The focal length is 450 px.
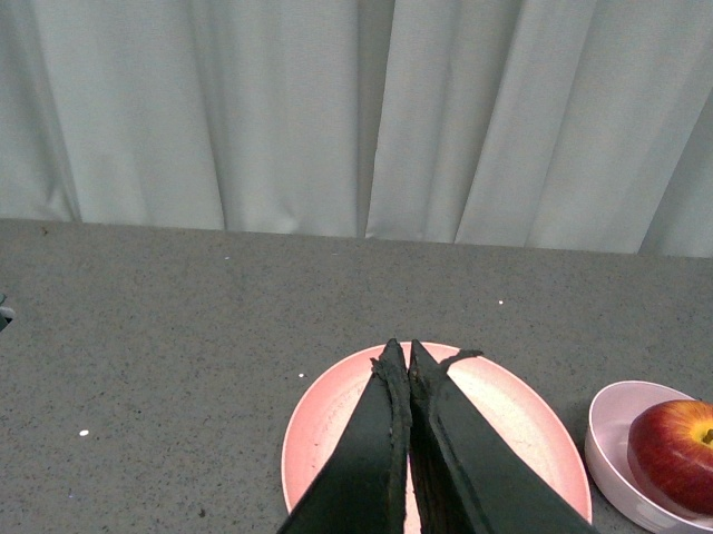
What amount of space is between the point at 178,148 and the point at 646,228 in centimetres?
64.7

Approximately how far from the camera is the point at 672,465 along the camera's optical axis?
0.307 meters

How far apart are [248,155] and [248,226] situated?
4.32 inches

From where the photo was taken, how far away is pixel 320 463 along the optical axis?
1.123ft

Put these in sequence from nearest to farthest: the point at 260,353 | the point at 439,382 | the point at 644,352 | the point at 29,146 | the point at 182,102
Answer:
the point at 439,382, the point at 260,353, the point at 644,352, the point at 182,102, the point at 29,146

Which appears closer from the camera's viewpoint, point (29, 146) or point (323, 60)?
point (323, 60)

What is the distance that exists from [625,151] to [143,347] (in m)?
0.606

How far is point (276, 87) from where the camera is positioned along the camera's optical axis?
519 millimetres

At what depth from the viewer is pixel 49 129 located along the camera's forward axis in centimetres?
57.2

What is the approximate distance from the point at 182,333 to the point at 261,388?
0.118 m

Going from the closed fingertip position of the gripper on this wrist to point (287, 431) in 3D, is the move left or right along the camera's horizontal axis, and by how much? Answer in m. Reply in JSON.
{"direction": "left", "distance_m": 0.062}

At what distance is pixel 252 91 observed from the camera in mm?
525

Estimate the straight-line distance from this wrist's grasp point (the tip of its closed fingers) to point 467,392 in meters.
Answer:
0.328

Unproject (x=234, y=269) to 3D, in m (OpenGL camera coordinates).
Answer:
(-0.152, 0.005, -0.559)

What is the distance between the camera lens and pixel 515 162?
560 mm

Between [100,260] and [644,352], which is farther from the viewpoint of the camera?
[100,260]

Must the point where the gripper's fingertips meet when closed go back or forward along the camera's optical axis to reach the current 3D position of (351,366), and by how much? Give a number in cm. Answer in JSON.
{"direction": "forward", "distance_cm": 29.9}

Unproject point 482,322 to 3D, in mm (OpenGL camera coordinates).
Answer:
(143, -55, -502)

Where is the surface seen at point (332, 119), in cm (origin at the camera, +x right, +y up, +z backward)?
(-2.8, 18.4, -53.1)

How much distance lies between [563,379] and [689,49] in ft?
1.264

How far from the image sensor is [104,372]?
420mm

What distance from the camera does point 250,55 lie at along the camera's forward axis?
0.500m

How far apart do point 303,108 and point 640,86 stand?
0.389 meters

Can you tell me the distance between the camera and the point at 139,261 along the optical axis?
1.847ft

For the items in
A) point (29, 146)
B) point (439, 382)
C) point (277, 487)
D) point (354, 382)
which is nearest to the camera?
point (439, 382)

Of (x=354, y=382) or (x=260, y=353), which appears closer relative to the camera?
(x=354, y=382)

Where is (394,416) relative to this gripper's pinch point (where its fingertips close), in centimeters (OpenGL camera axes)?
(-0.4, -0.5, 2.8)
